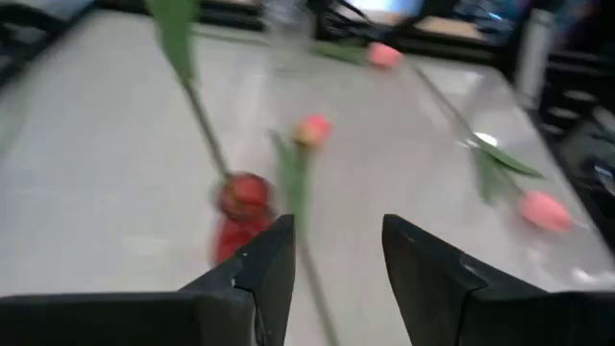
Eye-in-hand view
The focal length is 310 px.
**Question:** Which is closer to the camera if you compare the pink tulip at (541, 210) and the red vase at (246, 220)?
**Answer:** The red vase.

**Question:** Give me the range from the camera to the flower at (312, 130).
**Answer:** Around 35.7 cm.

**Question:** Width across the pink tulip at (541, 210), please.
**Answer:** Around 3.2 cm.

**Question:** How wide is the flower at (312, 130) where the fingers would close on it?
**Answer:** Around 3.5 cm.

